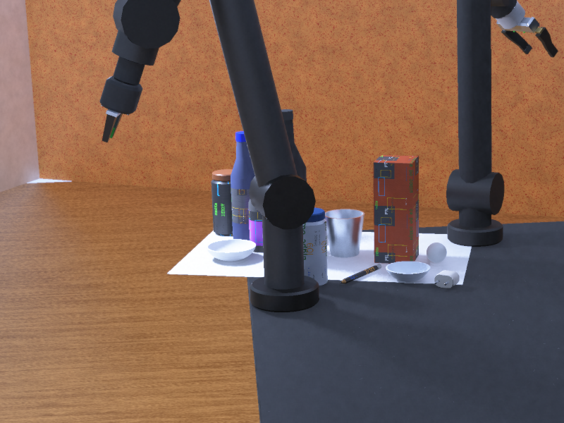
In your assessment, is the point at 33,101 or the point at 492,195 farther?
the point at 33,101

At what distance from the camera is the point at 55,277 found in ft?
16.252

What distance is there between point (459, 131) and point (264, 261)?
57.1 cm

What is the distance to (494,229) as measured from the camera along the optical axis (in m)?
2.385

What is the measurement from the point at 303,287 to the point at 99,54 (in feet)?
15.699

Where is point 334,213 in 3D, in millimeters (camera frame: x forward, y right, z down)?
(2377, 108, 4)

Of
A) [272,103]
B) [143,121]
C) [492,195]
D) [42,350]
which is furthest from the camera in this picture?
[143,121]

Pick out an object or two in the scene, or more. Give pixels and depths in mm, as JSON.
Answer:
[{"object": "box", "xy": [395, 209], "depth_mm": 2254}, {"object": "plug", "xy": [446, 279], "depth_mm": 2115}]

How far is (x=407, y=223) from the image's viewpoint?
2.255 meters

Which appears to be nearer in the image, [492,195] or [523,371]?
[523,371]

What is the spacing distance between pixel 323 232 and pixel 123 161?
4.677 m

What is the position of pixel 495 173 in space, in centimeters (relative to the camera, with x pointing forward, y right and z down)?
(237.6, 43.8, -7.7)

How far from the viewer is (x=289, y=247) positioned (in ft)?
6.609

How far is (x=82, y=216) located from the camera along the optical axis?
19.721 ft

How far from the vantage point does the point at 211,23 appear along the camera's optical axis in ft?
20.490

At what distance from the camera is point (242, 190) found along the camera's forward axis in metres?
2.447

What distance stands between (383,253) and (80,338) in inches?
85.29

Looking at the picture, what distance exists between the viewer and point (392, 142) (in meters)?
5.969
